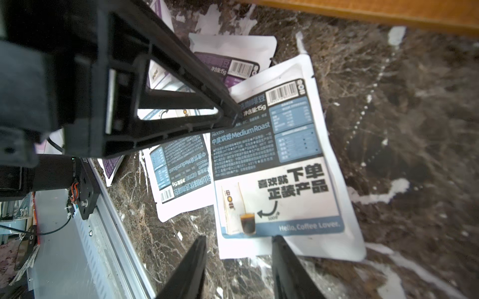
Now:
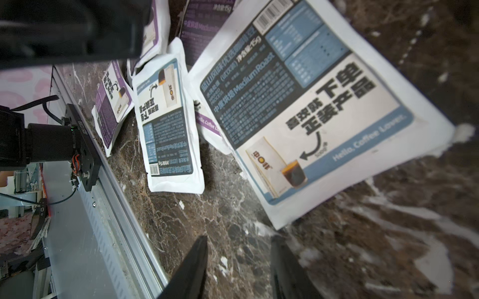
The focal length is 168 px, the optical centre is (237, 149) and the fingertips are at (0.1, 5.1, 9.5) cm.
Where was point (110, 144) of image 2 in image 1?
[112, 174]
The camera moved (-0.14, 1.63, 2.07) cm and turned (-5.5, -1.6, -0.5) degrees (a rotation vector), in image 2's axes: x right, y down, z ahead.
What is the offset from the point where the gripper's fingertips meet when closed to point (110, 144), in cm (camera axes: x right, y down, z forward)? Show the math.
Same point in image 1: (112, 174)
Lens distortion: small, but non-square pixels can throw off triangulation
Depth by eye ≈ 23.8 cm
Right of the camera = (x - centre x) · depth / focal length = (110 - 237) · 23.8 / 168 = -18.0 cm
Down from the camera = (y - centre y) · depth / focal length = (144 - 149) · 23.8 / 168 = -0.7 cm
From the fingertips = (right, down, depth) - fingertips = (-18.0, -0.7, 23.8) - (0.1, 5.1, 9.5) = (-18.1, -5.8, 14.3) cm
Is that point where the fingertips would close? no
